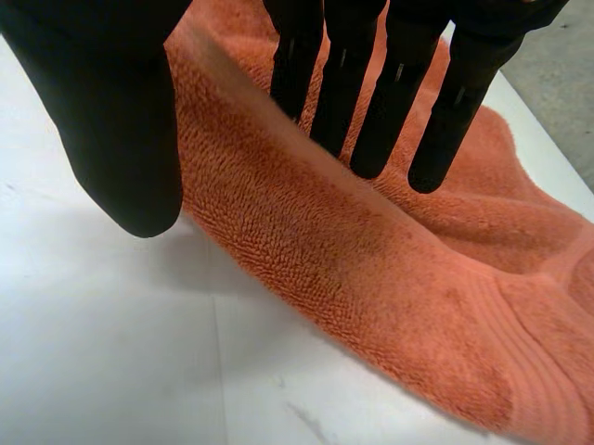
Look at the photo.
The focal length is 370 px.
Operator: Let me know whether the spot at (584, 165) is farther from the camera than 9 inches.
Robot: Yes.
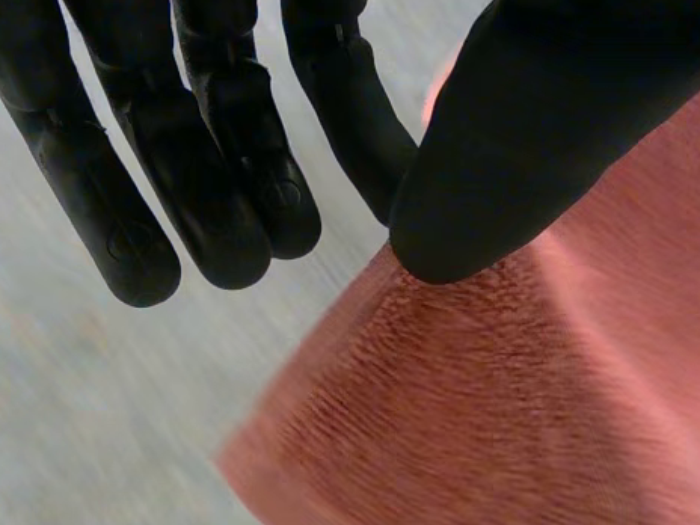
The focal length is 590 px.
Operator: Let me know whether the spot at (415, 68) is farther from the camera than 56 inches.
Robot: No.
